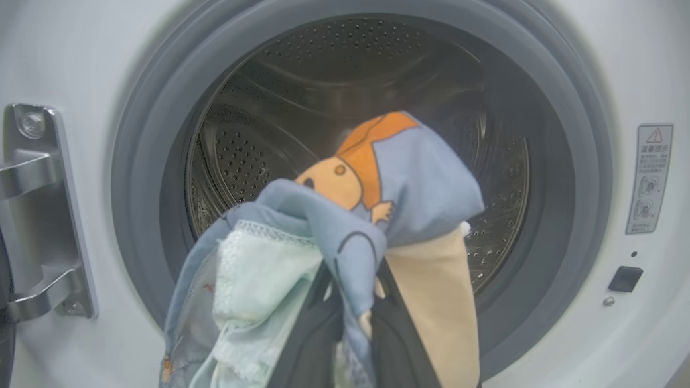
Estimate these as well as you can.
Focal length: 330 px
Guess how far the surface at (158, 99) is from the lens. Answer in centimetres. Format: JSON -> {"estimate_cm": 17.2}
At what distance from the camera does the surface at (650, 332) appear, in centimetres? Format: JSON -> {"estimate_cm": 21.7}
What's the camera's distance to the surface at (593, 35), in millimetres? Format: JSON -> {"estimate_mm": 157}
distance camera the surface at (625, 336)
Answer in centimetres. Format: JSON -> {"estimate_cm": 22.5}
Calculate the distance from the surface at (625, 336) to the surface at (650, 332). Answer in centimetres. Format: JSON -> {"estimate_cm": 1.6}
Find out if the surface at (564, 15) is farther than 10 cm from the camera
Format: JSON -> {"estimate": true}
